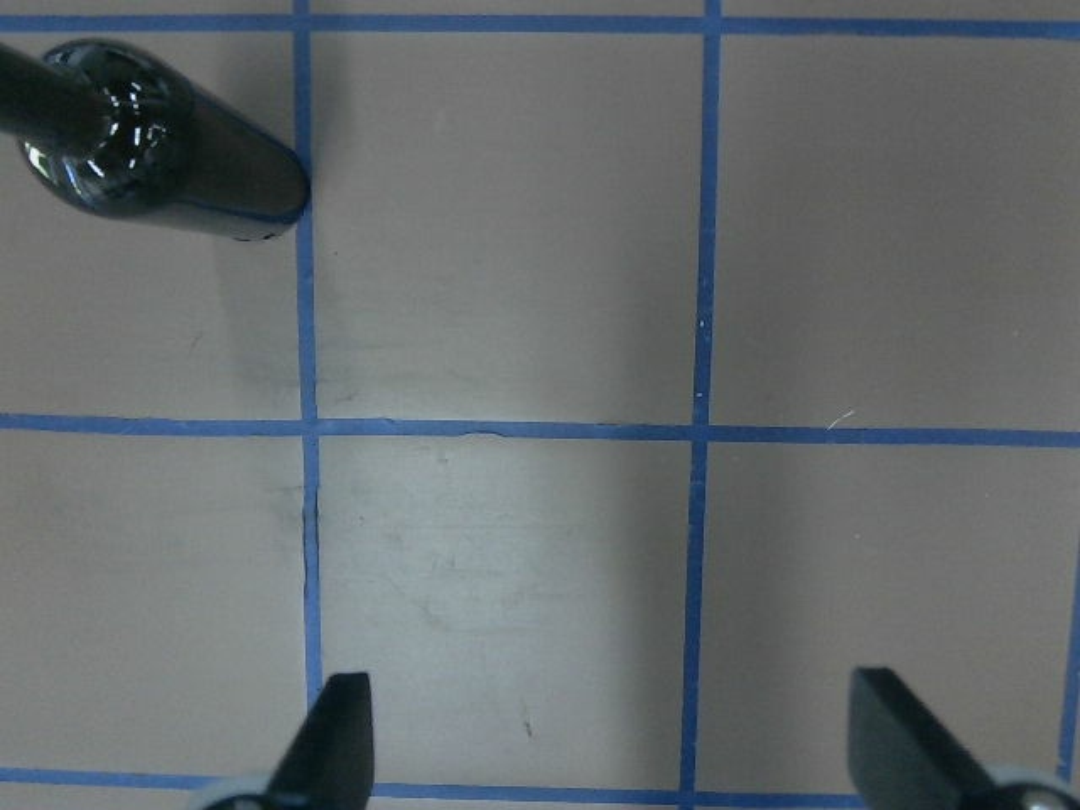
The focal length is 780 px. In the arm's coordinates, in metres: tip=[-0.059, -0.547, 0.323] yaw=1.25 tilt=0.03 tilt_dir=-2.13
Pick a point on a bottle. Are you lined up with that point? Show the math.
Bottle: pixel (132, 144)
Where the gripper would land: (582, 449)
Gap right in the image ≈ -0.176 m
Gap up in the image ≈ 0.148 m
Image right, in the arm's axes = (cos(yaw), sin(yaw)) = (cos(1.25), sin(1.25)) = (0.315, 0.949)
Image up, in the arm's axes = (-sin(yaw), cos(yaw)) = (-0.949, 0.315)
Move = gap right × image right + gap up × image up = -0.176 × (0.315, 0.949) + 0.148 × (-0.949, 0.315) = (-0.196, -0.120) m
New position = tip + move = (-0.059, -0.547) + (-0.196, -0.120) = (-0.255, -0.667) m
Distance to move = √((-0.196)² + (-0.120)²) = 0.230 m
Lined up (within 0.02 m)? 0.230 ≥ 0.02, so no
